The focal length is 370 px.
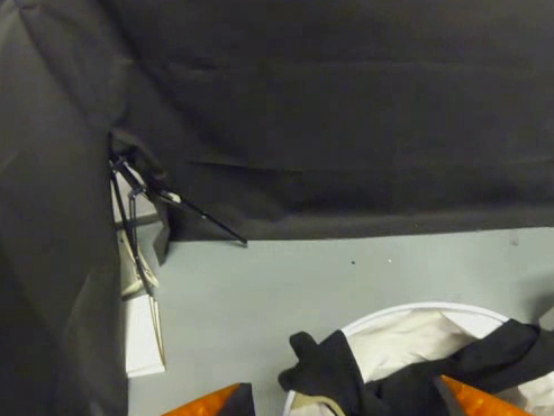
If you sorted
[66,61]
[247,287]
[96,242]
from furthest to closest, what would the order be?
1. [247,287]
2. [96,242]
3. [66,61]

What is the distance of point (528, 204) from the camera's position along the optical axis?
0.912 m

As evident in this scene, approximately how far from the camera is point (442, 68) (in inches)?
25.39

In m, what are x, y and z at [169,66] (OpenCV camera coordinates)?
(-0.251, -0.356, 0.725)

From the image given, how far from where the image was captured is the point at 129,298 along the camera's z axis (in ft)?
3.480

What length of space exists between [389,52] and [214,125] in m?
0.445

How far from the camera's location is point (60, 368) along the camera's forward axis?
2.141ft

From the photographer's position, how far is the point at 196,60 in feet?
2.326

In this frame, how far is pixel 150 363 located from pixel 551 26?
1382 mm

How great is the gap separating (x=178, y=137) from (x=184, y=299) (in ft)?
1.831

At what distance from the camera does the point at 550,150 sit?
741 mm

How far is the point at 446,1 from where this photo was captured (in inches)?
20.61

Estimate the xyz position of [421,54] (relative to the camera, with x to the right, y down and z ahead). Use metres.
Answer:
(0.279, -0.363, 0.630)

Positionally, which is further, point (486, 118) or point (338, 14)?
point (486, 118)

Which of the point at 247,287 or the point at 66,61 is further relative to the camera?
the point at 247,287

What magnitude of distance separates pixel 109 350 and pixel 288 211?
704mm

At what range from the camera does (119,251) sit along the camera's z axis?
3.169ft

